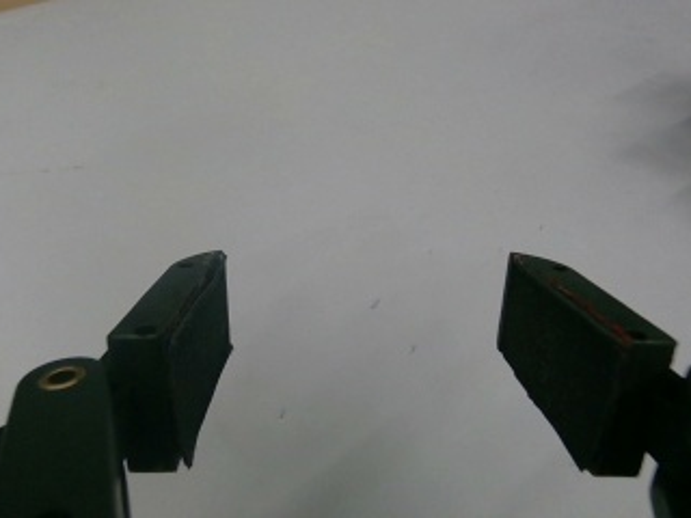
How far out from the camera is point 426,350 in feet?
0.549

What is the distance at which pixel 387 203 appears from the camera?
0.695 ft

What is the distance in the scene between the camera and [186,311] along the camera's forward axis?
76 millimetres

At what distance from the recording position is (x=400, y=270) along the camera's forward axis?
0.619 feet

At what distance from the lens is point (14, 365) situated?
0.491 ft

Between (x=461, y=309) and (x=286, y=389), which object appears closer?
(x=286, y=389)

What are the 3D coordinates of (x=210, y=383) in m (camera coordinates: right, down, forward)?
(-0.025, 0.023, 0.087)

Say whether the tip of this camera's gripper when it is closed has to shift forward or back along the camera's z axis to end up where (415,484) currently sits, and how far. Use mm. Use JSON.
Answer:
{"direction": "forward", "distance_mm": 26}

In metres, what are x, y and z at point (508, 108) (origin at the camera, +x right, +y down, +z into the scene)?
(0.091, -0.084, 0.267)

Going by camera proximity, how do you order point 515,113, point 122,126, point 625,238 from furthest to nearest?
1. point 515,113
2. point 122,126
3. point 625,238

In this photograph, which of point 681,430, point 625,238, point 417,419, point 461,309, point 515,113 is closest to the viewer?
point 681,430

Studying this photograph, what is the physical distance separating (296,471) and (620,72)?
0.308 metres

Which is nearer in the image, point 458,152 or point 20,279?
point 20,279

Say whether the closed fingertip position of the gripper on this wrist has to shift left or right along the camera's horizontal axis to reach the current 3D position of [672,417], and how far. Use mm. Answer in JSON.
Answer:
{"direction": "right", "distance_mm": 41}

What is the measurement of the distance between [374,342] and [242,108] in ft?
0.499

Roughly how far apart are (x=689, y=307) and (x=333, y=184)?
0.152 metres

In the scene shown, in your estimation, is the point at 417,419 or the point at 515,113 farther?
the point at 515,113

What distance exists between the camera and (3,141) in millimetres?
219

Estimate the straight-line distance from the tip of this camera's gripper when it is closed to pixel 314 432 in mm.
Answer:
60

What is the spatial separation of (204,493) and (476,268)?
128 mm

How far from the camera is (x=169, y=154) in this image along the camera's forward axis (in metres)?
0.222

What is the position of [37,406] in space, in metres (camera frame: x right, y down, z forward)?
(-0.040, 0.019, 0.058)

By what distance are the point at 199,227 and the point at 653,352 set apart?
166 millimetres

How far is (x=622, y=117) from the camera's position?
27.1 cm

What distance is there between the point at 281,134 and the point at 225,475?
6.42 inches

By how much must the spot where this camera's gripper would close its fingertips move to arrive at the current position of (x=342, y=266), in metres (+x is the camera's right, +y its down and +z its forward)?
(-0.005, -0.003, 0.075)

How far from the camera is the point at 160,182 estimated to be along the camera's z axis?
210mm
